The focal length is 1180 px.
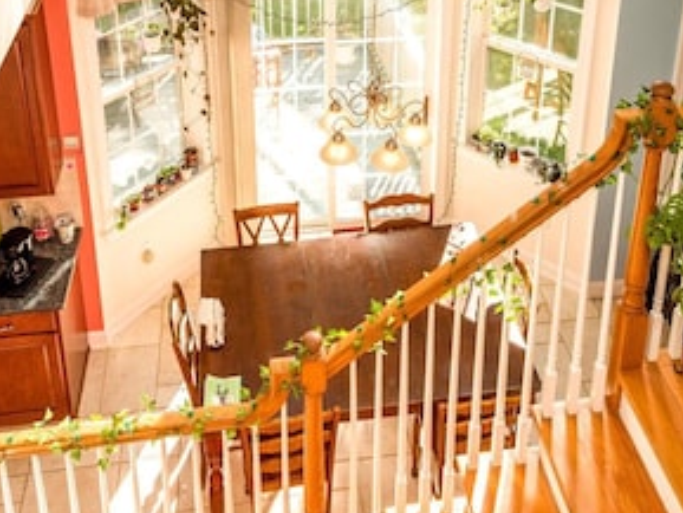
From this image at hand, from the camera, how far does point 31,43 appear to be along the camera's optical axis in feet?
19.3

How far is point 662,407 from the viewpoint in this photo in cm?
386

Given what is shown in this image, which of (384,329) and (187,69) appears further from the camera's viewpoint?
(187,69)

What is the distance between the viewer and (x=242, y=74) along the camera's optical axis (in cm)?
781

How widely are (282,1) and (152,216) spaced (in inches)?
64.4

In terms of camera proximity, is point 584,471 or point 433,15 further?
point 433,15

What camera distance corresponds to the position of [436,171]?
8.48m

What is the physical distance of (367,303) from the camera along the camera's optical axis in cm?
627

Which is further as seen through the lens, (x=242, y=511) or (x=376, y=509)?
(x=242, y=511)

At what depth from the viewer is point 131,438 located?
138 inches

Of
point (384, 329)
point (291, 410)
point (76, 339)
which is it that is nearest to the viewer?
point (384, 329)

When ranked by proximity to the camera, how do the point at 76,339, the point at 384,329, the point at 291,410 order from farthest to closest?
1. the point at 76,339
2. the point at 291,410
3. the point at 384,329

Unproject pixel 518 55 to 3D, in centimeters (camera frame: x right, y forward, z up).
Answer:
(118, 780, 133)

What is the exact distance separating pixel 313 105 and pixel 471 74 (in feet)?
3.63

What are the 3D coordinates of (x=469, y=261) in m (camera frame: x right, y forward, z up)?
(0.39, 3.58, -0.01)

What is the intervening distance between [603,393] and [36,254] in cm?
376

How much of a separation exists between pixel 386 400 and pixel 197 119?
313 cm

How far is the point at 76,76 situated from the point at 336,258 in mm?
1822

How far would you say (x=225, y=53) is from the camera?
772 cm

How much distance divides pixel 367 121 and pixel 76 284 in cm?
217

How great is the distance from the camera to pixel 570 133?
299 inches

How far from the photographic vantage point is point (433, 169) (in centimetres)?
848

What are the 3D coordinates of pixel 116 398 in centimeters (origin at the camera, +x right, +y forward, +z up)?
(-133, 706, -84)
